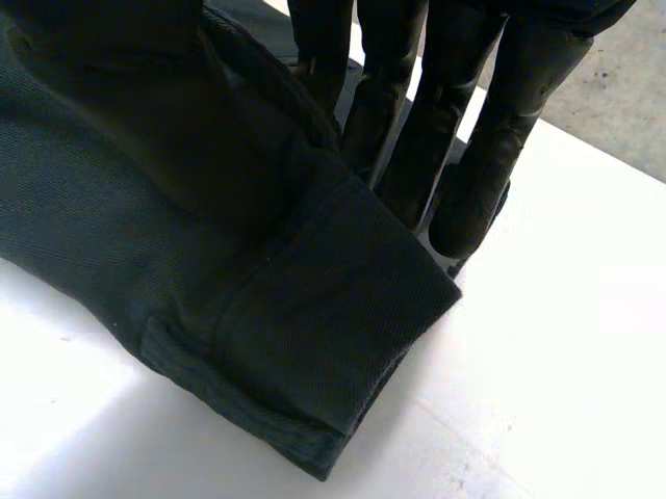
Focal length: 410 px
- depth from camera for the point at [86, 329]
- Approx. 12.2 cm
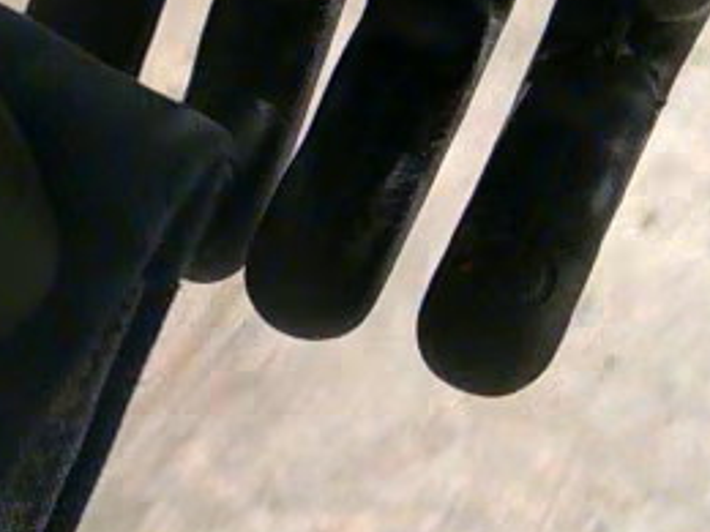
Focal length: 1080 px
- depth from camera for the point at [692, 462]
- Approx. 75.2 cm
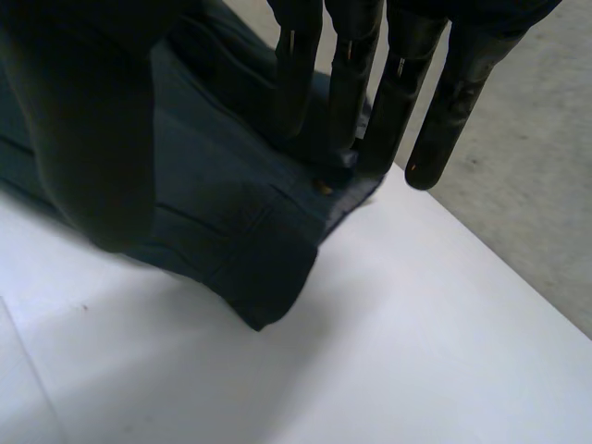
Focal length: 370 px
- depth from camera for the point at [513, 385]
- Approx. 28.8 cm
